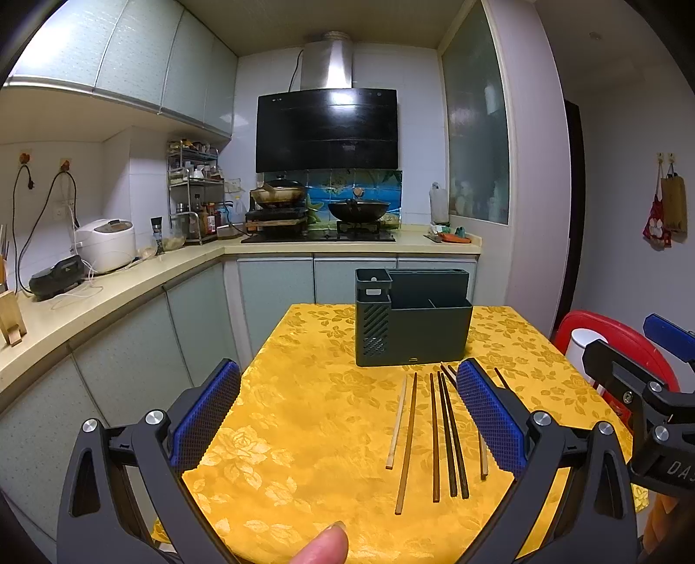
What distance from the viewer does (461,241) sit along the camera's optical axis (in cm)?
117.9

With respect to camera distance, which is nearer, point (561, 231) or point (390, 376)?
point (390, 376)

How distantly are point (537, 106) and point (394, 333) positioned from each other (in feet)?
3.42

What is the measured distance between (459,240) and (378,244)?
1.316ft

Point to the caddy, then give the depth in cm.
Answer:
(413,319), 44.4 cm

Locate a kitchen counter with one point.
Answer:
(108,290)

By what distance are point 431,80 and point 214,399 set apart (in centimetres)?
199.3

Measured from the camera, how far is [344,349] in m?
0.54

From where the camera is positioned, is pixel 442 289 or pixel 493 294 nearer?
pixel 442 289

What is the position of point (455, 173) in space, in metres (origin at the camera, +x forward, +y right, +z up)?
(1.406, 0.651, 0.688)

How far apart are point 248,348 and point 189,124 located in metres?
1.24

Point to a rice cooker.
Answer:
[106, 242]

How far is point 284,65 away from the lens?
130.4 cm

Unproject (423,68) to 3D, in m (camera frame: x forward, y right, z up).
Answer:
(1.299, 0.517, 1.481)

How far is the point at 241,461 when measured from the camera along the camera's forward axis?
26.3 centimetres

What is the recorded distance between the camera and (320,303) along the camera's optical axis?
1.23 m

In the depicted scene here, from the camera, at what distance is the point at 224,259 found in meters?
1.18

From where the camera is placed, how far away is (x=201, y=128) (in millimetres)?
1126

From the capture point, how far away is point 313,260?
45.94 inches

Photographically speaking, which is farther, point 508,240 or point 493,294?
point 493,294
